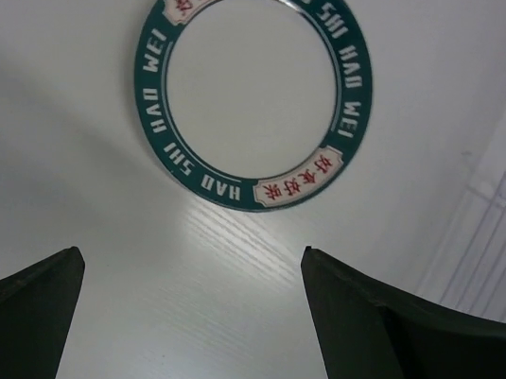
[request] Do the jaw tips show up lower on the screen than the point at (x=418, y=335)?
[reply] no
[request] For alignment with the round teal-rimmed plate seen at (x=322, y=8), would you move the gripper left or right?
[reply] right
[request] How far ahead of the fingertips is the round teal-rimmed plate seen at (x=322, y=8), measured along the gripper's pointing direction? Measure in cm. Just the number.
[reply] 21.3
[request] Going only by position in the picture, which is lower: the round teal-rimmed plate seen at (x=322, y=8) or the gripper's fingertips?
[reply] the gripper's fingertips
